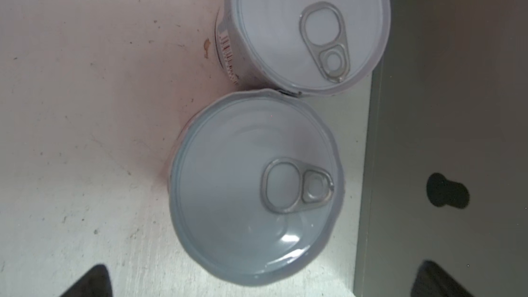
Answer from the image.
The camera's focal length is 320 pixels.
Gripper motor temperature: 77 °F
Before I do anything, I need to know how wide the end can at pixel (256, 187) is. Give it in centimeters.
7.4 cm

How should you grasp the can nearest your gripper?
Close your fingers around its sides from above, keeping clear of the pull tab so that it doesn't get lifted.

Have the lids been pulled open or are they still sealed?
They are still sealed, with their pull tabs lying flat.

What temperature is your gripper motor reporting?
77 °F

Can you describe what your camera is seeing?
Two cans with pull-tab lids sit next to each other on a scuffed pale surface beside a grey panel with a dark keyhole-shaped hole, and dark gripper tips show at the bottom corners.

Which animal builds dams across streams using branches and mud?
The beaver

